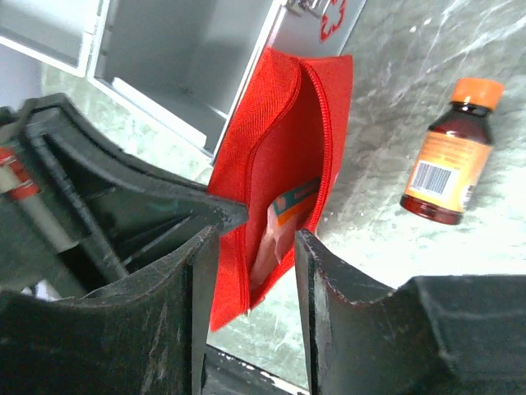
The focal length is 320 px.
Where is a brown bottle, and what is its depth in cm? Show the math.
Position in the image: (448, 160)
Edge pixels: (428, 219), (483, 79)
Apparent size = √((483 − 428)² + (219 − 79)²) = 150 px
Real size ≈ 9.9 cm
Distance = focal length × real size ÷ apparent size = 320 × 9.9 ÷ 150 = 21.1 cm
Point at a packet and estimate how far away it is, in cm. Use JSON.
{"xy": [289, 206], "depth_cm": 22.9}
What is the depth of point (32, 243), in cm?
12.7
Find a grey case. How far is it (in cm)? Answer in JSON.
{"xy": [185, 58], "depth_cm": 34.8}
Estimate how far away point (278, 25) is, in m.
0.191
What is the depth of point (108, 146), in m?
0.164
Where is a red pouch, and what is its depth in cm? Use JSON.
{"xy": [283, 115], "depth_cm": 17.1}
